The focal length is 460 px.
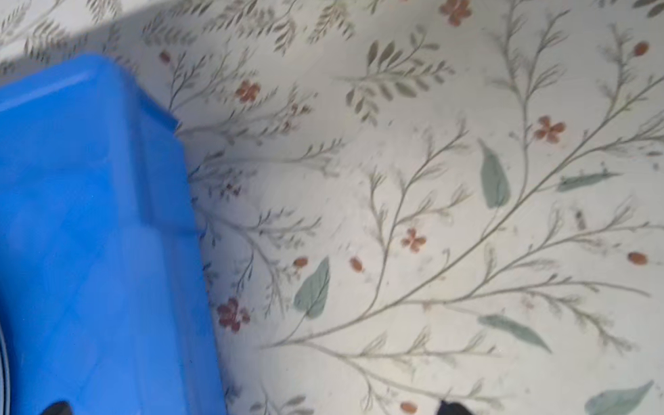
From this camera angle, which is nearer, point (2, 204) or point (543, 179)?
point (543, 179)

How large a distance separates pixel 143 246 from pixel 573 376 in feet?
0.686

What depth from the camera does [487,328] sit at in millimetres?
251

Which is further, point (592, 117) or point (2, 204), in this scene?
point (2, 204)

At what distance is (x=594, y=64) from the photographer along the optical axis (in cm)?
25.7

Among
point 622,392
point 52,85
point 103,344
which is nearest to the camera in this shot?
point 52,85

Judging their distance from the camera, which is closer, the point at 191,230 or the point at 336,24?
the point at 191,230

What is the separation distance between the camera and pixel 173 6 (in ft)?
0.937

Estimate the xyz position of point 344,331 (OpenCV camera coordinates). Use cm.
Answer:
(0.4, 6.2, 25.8)

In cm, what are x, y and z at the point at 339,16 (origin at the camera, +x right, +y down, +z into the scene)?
(0.3, -10.9, 27.3)

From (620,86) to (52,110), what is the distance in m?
0.284

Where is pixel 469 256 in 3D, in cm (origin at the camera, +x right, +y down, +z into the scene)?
(6.8, 2.3, 25.5)

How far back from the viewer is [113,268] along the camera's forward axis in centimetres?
26.7

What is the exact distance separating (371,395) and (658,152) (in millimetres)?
182

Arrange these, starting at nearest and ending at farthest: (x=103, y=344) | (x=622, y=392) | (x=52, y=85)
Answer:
(x=52, y=85), (x=622, y=392), (x=103, y=344)

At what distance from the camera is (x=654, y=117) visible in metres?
0.252

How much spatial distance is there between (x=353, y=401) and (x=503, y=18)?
21.1 cm

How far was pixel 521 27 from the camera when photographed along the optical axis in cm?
26.2

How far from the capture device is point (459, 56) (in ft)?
0.866

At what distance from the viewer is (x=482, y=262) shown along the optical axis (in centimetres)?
25.4

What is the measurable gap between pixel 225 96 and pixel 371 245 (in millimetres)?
123

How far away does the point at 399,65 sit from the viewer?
267 millimetres

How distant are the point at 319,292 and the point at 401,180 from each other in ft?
0.242
